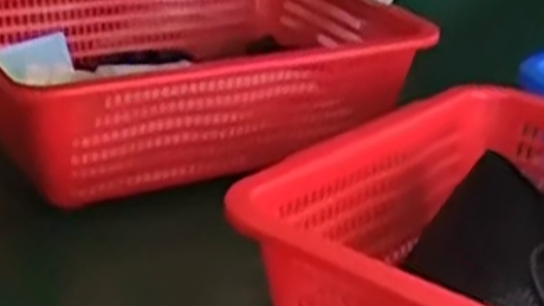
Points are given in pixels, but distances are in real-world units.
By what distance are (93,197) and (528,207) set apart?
0.327 metres

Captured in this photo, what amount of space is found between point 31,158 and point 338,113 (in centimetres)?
24.5

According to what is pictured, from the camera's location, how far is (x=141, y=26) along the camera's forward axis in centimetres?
102.8

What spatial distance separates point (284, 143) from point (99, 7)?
0.282 metres

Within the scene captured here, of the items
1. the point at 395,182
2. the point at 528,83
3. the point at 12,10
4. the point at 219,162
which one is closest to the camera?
the point at 395,182

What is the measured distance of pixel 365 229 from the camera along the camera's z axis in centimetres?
65.1

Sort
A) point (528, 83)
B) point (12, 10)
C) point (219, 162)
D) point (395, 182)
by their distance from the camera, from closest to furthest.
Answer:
point (395, 182) < point (528, 83) < point (219, 162) < point (12, 10)

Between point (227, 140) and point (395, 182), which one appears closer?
point (395, 182)

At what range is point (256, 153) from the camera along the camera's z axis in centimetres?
84.1

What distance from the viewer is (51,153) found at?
2.514 ft

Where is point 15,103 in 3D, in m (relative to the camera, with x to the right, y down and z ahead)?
(-0.184, -0.036, 0.754)

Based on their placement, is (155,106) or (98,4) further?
(98,4)

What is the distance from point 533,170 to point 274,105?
21.1 cm

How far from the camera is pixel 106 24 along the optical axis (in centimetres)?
102.5

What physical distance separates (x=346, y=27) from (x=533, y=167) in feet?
0.970

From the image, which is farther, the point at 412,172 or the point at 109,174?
the point at 109,174

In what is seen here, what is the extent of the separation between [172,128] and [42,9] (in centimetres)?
29.3

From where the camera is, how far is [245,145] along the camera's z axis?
83.1 centimetres

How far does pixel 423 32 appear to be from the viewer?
2.880 ft

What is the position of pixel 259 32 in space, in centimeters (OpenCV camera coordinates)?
(-1.3, -12.4, 107.4)

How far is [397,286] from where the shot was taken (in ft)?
1.612

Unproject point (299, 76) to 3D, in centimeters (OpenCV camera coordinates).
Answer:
(2.2, -5.9, 80.9)

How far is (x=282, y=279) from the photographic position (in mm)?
565
